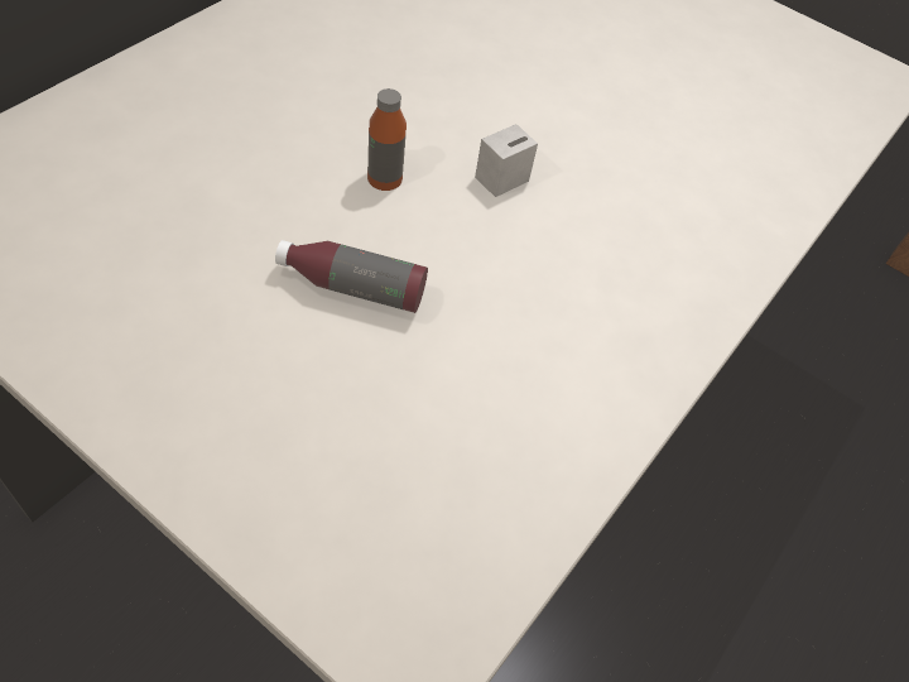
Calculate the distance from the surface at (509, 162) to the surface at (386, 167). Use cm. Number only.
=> 16
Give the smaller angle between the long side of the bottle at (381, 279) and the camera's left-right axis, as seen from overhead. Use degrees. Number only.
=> 14
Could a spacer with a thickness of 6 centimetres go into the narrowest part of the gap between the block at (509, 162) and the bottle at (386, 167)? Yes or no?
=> Yes
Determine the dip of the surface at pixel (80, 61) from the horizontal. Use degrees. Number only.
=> 90
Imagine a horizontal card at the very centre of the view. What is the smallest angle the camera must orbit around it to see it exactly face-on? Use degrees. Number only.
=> 36
